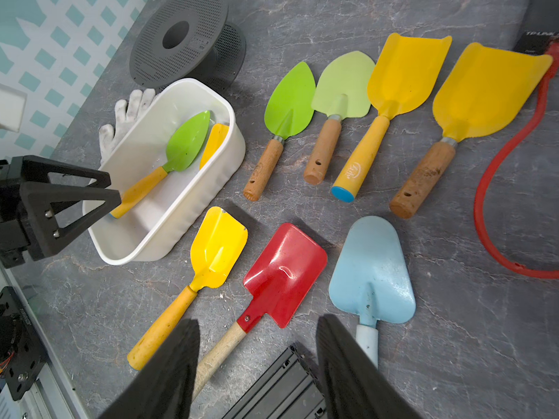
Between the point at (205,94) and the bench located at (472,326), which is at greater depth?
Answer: The point at (205,94)
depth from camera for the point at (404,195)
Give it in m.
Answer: 0.234 metres
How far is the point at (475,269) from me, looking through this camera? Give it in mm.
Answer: 230 millimetres
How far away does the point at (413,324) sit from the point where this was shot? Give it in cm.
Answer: 23.2 centimetres
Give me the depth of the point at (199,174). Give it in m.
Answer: 0.274 metres
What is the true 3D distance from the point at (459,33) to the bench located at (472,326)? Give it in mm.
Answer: 303 millimetres
